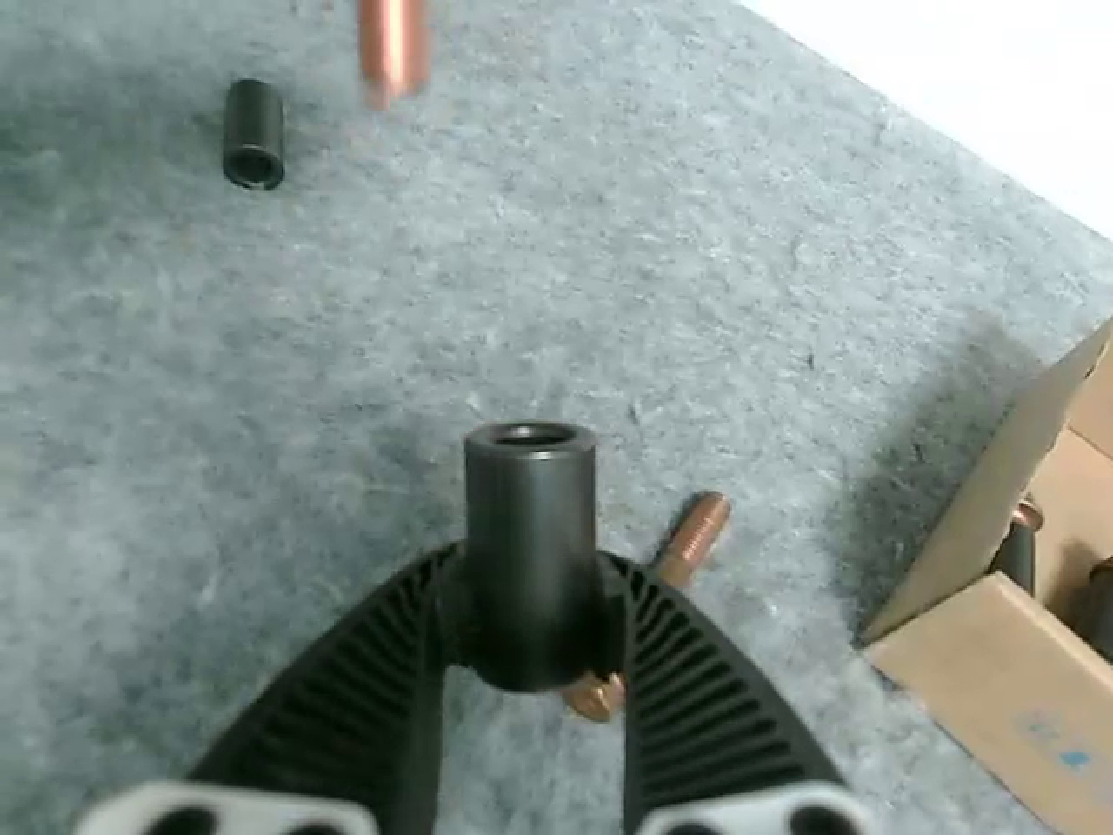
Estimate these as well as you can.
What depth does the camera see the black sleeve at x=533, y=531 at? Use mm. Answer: Roughly 110mm.
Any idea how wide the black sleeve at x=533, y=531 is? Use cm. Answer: Roughly 2.0cm.
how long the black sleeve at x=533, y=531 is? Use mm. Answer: Roughly 39mm.
